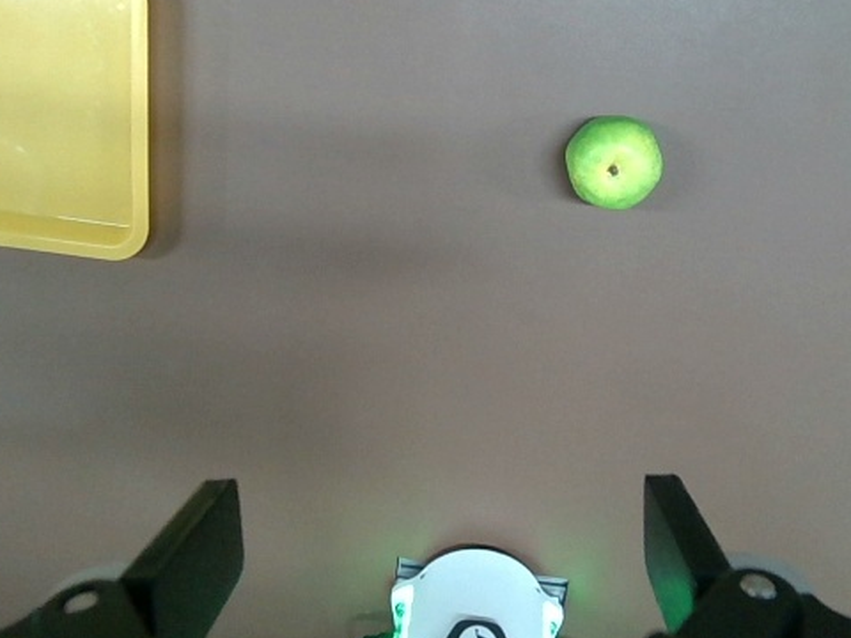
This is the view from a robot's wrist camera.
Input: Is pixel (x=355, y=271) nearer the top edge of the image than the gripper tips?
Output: yes
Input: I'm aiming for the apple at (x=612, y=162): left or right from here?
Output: right
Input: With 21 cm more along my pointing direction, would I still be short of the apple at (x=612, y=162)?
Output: yes
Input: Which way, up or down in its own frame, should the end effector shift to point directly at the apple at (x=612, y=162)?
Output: up
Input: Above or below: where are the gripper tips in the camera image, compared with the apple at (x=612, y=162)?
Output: below
